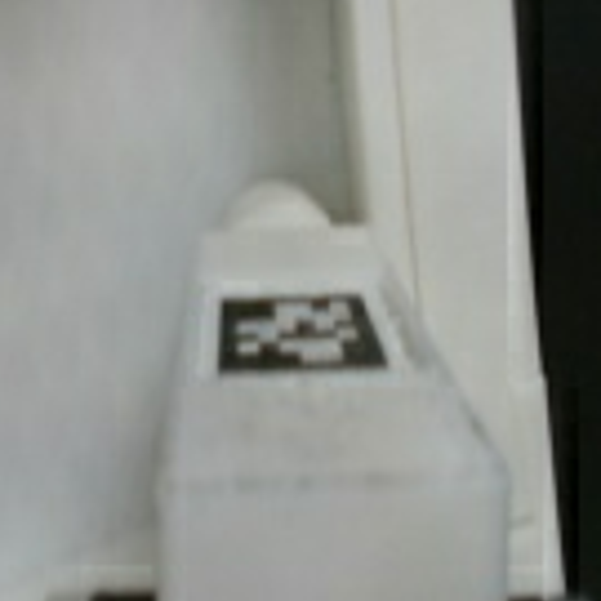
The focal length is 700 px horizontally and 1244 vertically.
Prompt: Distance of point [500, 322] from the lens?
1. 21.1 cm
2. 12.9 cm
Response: 2.

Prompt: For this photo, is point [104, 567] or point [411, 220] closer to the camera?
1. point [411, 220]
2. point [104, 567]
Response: 1.

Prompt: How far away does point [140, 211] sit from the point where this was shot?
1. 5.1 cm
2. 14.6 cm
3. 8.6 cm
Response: 2.

